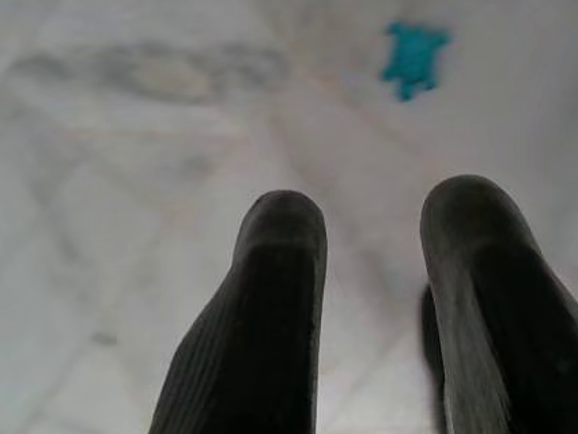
Which one is more distant from the lens: pixel (55, 8) or pixel (415, 324)? Answer in a sentence.
Pixel (55, 8) lies farther out.
Which is at a greater distance from the camera, pixel (384, 153) or pixel (31, 425)? Answer in a sentence.
I'd go with pixel (31, 425).
Between pixel (283, 275) and pixel (370, 57), which is nearer the lens? Answer in a sentence.
Pixel (283, 275) is in front.
Is pixel (170, 113) less than 200 cm out from the lens? (Y/N)
Y
Q: distance between pixel (55, 8) and pixel (31, 425)? (Unit: cm) A rough figure will do. Answer in a sentence.
That's roughly 61 cm.
Please compute the straight-line distance between pixel (283, 275) and pixel (170, 113). (Unit: cm) A rough figure will do. Answer in a sentence.
That's roughly 69 cm.
